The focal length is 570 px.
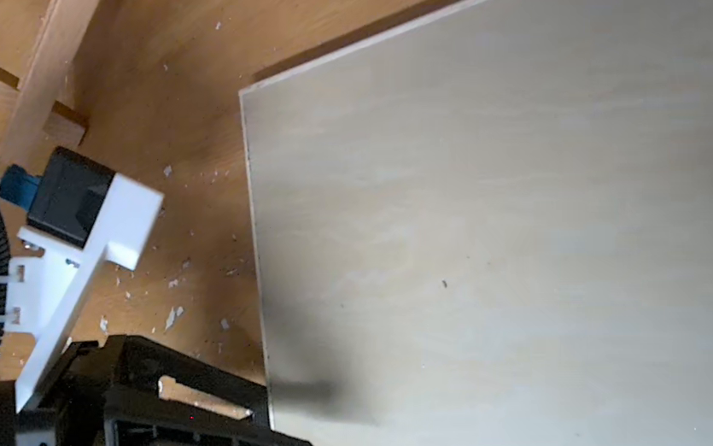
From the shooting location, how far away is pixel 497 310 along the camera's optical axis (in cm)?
21.9

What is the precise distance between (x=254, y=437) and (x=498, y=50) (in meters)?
0.153

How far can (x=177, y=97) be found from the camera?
31.2cm

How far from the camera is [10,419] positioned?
18.4cm

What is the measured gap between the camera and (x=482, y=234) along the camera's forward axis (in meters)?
0.221

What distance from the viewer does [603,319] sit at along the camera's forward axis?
20.3cm

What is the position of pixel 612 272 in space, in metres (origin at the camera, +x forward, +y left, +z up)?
(0.201, -0.073, -0.014)

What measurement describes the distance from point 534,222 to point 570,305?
0.027 m

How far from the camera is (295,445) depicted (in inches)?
8.40

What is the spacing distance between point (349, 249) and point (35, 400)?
0.135m

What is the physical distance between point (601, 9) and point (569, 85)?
0.022 metres

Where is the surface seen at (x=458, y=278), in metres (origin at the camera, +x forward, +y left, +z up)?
(0.225, -0.034, -0.019)

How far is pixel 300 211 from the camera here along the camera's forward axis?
0.866 feet

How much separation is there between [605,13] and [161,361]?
0.193 m

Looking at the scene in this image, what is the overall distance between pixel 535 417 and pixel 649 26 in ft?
0.388

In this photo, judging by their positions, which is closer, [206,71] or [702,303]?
[702,303]

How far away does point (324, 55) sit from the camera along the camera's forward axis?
0.849ft

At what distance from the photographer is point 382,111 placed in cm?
24.1

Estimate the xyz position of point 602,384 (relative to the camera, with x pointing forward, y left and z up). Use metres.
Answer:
(0.203, -0.071, -0.046)

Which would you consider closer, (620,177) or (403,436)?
(620,177)

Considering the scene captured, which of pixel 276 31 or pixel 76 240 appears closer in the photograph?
pixel 76 240

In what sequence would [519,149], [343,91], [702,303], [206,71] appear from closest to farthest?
[702,303] < [519,149] < [343,91] < [206,71]

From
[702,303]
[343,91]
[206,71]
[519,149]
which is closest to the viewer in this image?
[702,303]
